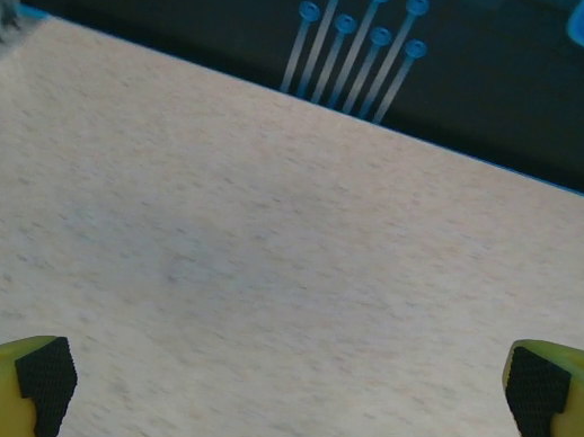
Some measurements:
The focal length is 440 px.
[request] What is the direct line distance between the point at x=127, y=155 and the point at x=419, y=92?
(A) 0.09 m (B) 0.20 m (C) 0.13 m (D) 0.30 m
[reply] (D)
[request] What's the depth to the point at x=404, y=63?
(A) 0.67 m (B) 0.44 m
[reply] (B)
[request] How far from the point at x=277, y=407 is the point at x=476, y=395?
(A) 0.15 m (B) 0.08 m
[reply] (A)
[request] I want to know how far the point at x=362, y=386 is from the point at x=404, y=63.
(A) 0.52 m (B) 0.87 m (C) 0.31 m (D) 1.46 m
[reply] (C)
